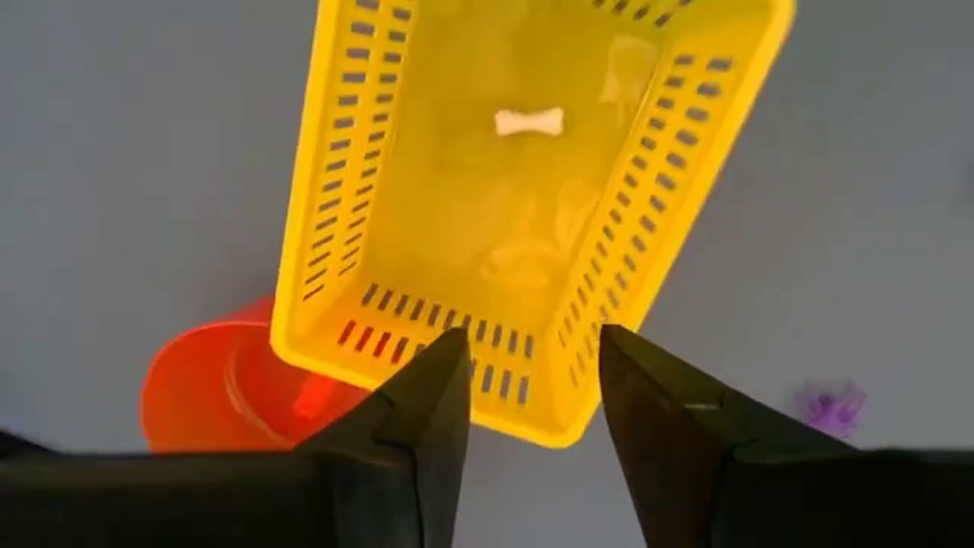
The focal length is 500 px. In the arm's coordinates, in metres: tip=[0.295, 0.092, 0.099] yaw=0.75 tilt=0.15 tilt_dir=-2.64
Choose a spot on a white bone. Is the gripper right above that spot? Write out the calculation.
White bone: pixel (530, 124)
Spot straight below the gripper: (544, 240)
Gap right in the image ~ -0.007 m
Gap up in the image ~ 0.046 m
Image right, in the arm's axes = (cos(yaw), sin(yaw)) = (cos(0.75), sin(0.75)) = (0.732, 0.682)
Image up, in the arm's axes = (-sin(yaw), cos(yaw)) = (-0.682, 0.732)
Move = gap right * image right + gap up * image up = -0.007 * (0.732, 0.682) + 0.046 * (-0.682, 0.732) = (-0.036, 0.029) m
Target = tip + move = (0.295, 0.092) + (-0.036, 0.029) = (0.259, 0.121) m
Distance to move = sqrt((-0.036)**2 + 0.029**2) = 0.046 m
Lined up (within 0.02 m)? 0.046 >= 0.02, so no
